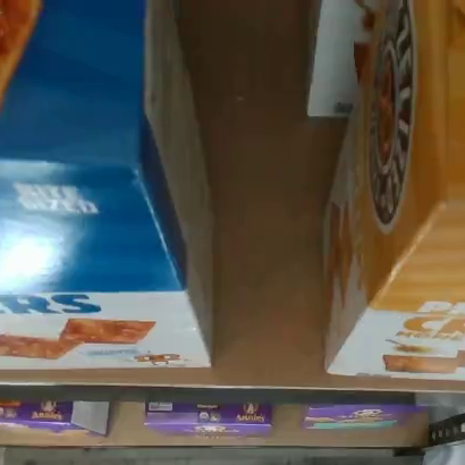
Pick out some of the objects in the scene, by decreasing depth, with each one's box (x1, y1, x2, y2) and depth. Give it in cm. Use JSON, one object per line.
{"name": "purple box", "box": [304, 404, 423, 429], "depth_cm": 81.9}
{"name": "purple box", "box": [145, 403, 272, 436], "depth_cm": 74.2}

